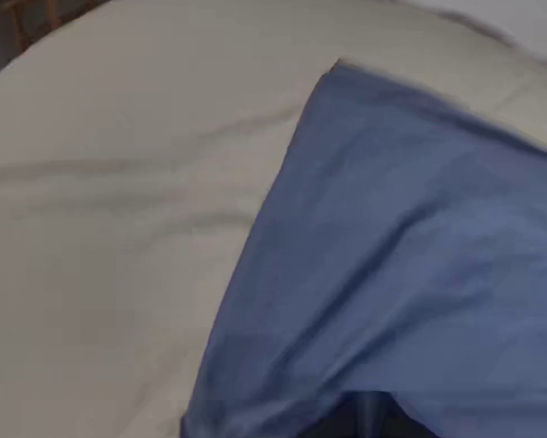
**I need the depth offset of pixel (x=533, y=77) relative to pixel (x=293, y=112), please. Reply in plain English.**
By about 31.2 centimetres.

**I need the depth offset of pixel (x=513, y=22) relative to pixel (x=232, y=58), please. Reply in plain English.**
By about 39.0 centimetres.

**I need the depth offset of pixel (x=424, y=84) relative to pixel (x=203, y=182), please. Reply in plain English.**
By about 19.7 centimetres.

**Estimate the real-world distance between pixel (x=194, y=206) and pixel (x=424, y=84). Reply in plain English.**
Approximately 45.1 centimetres.

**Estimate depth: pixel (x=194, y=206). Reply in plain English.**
28.0 centimetres or so.

